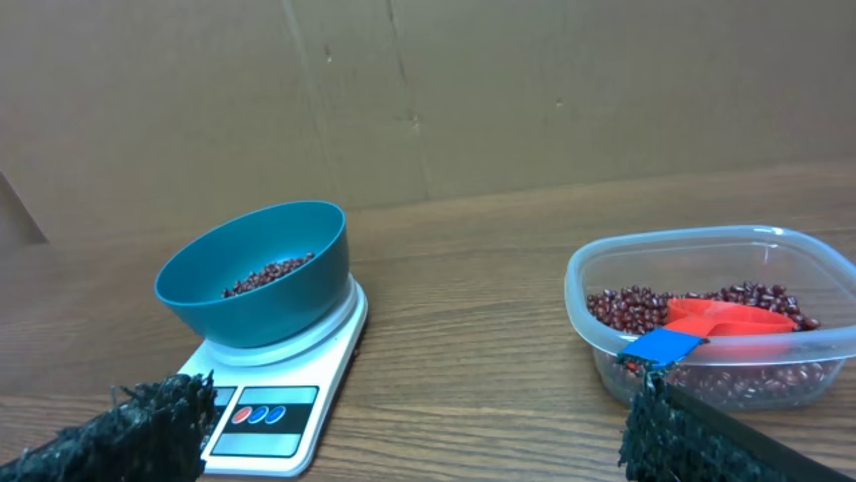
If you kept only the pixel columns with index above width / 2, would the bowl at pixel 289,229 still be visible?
no
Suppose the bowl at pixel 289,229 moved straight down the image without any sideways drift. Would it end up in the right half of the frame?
no
